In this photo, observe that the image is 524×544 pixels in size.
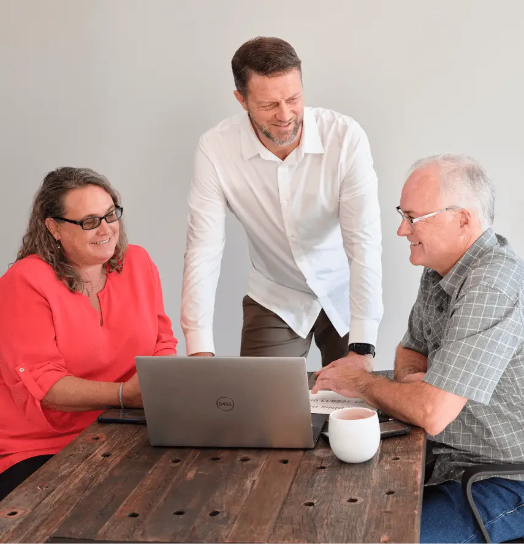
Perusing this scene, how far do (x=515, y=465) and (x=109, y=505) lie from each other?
846mm

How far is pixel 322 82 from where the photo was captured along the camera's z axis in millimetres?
3027

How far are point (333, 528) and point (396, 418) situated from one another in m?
0.51

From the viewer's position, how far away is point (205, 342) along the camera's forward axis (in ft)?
7.86

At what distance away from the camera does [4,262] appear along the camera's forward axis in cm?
345

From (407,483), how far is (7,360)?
3.95 feet

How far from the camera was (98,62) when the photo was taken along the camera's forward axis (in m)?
3.17

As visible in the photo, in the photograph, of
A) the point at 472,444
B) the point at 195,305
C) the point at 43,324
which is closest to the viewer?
the point at 472,444

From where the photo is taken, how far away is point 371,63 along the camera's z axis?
298 centimetres

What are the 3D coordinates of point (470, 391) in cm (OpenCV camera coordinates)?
(47, 27, 161)

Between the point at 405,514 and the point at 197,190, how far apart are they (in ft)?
5.19

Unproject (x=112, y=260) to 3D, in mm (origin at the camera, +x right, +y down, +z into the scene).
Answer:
(-486, -38, 2338)

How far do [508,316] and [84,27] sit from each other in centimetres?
233

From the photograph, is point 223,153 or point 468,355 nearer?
point 468,355

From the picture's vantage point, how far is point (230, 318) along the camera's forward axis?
3.35 m

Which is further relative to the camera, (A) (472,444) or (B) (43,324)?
(B) (43,324)

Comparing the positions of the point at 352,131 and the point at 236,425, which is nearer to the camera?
the point at 236,425

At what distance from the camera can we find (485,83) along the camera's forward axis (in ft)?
9.62

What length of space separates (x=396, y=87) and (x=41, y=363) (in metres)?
1.83

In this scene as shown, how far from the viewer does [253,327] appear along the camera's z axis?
110 inches

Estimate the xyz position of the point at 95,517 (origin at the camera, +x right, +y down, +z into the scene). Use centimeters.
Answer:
(-31, 45, 132)

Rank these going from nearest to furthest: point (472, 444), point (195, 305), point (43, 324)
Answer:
1. point (472, 444)
2. point (43, 324)
3. point (195, 305)

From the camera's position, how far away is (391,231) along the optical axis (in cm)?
310
